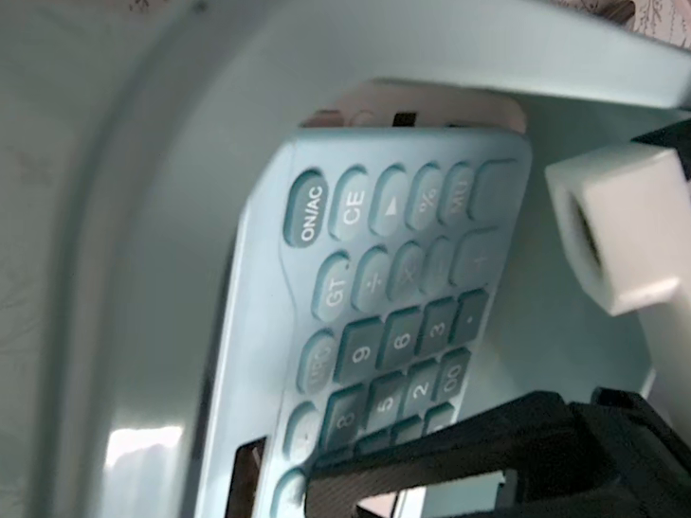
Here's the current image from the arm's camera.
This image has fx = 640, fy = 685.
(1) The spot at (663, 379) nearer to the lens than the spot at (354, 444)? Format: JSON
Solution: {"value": true}
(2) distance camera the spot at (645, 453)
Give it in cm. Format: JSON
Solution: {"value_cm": 16.7}
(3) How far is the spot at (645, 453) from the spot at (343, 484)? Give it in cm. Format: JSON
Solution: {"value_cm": 7.8}
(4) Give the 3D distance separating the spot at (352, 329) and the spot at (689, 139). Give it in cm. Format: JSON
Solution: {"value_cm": 9.2}
